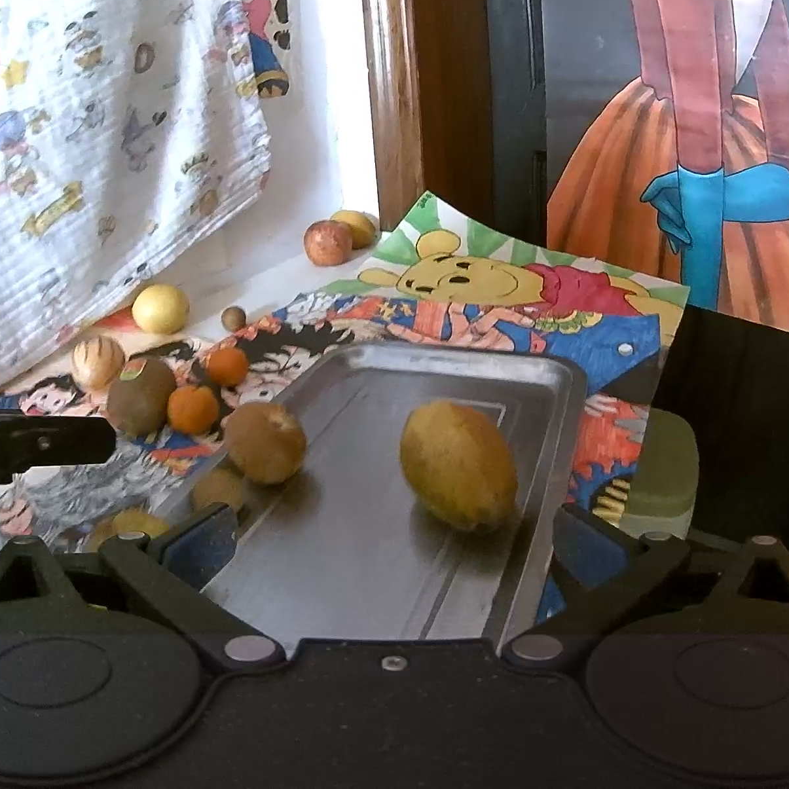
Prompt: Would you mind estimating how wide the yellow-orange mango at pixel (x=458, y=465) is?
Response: approx. 0.050 m

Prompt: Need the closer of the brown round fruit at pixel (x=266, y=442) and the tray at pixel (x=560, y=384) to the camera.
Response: the brown round fruit

